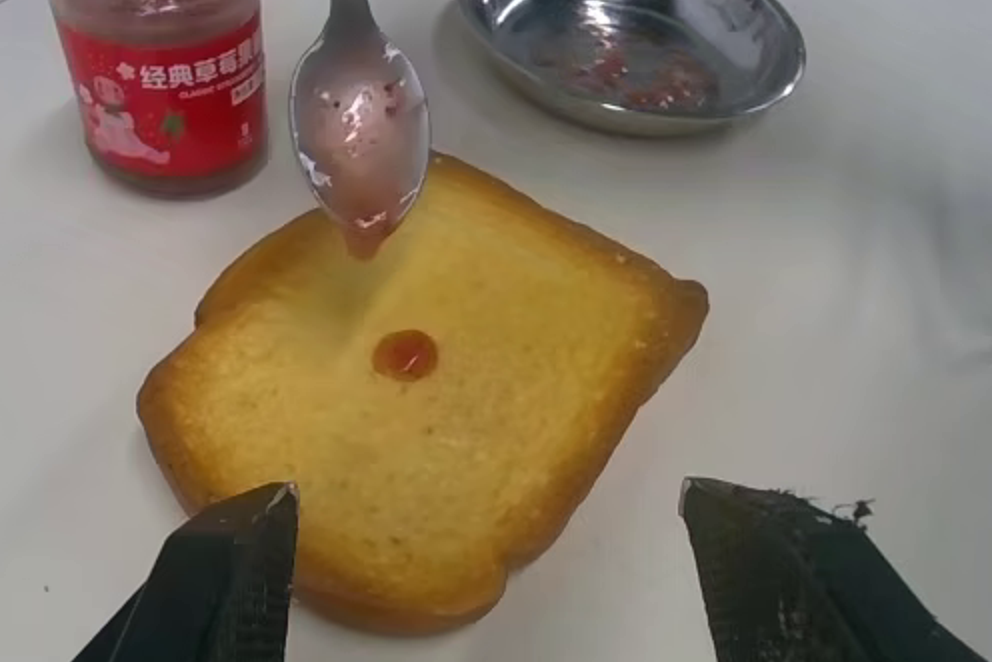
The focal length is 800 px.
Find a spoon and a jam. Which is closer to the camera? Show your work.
Spoon: at (359, 123), depth ≈ 15.7 cm
Jam: at (157, 63), depth ≈ 20.7 cm
Comparison: 15.7 < 20.7
Closer: spoon
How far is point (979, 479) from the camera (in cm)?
21.9
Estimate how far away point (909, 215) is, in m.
0.284
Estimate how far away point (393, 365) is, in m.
0.195
